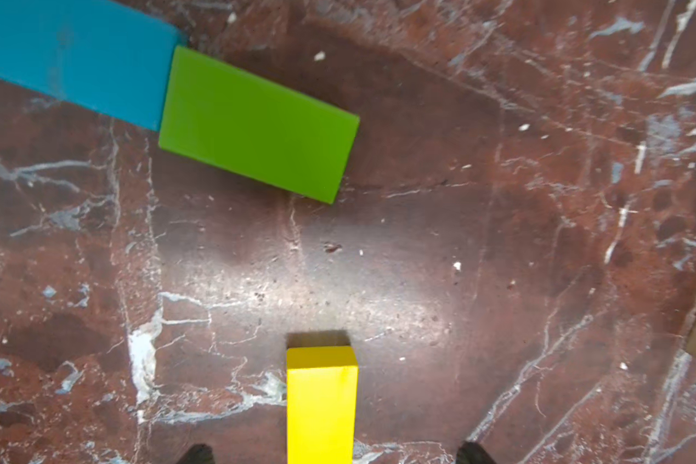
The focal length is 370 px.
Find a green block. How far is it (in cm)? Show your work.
Pixel: (257, 125)
Edges: (166, 95), (348, 156)
Apparent size = √((348 - 166)² + (156 - 95)²) = 192 px
True size ≈ 6.0 cm
Depth = focal length × true size / apparent size = 370 × 6.0 / 192 = 11.6 cm
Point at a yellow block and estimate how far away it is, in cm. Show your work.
Pixel: (320, 413)
Edges: (287, 415), (354, 415)
Apparent size = 354 - 287 = 67 px
True size ≈ 2.9 cm
Depth = focal length × true size / apparent size = 370 × 2.9 / 67 = 16.0 cm
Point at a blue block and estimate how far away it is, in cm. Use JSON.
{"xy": [49, 31], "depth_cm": 10.6}
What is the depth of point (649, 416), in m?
0.215
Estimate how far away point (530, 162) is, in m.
0.153
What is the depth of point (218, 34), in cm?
12.4
